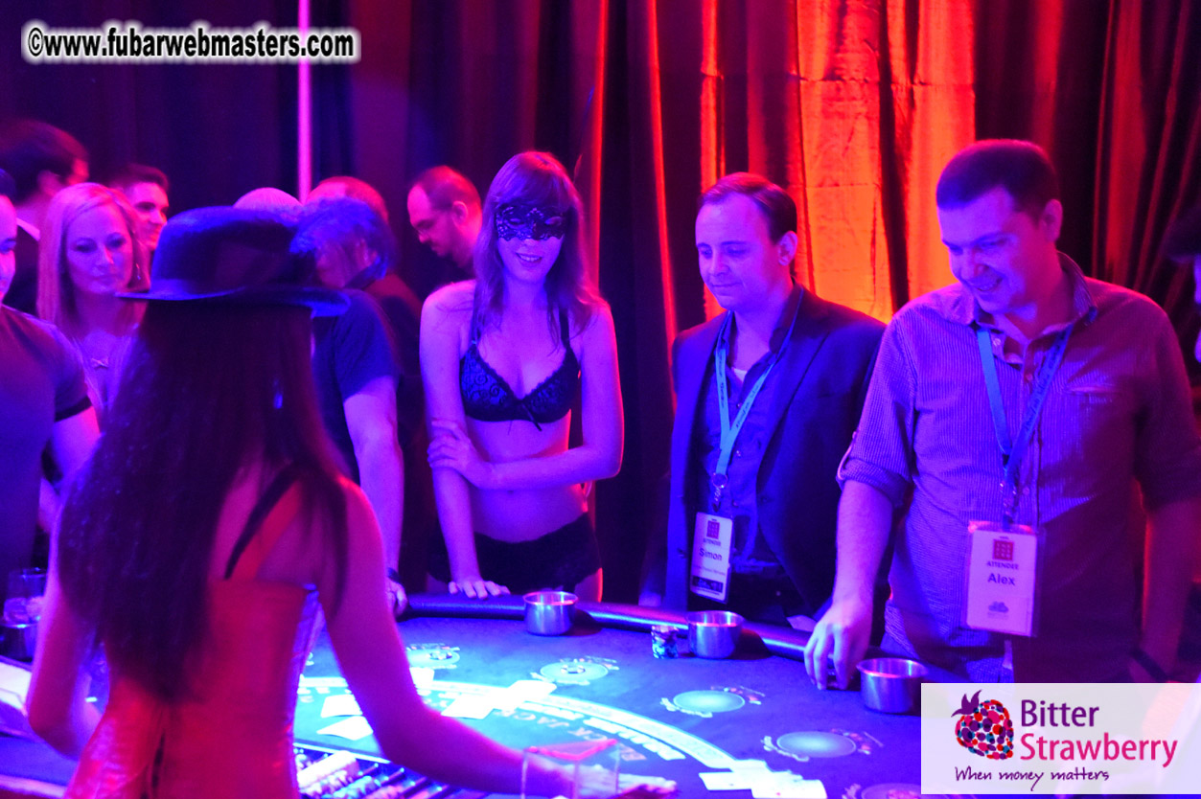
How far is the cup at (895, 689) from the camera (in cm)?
236.5
